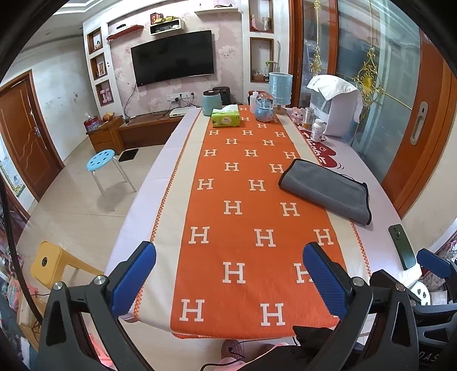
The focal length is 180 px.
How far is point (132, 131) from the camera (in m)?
2.09
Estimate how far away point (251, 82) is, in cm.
192.0
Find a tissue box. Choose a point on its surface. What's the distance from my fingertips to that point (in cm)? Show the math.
Where the fingertips would meet: pixel (227, 238), depth ≈ 13.1 cm
Tissue box: pixel (227, 116), depth ≈ 76.8 cm
Ahead = object depth − fingertip depth = 76.8 − 13.1 = 63.7 cm
Right of the fingertips ≈ 0.1 cm
Down from the fingertips ≈ -39.3 cm
Distance = √(ahead² + right² + down²) = √(63.7² + 0.1² + (-39.3)²) = 74.8 cm
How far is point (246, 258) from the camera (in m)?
0.35
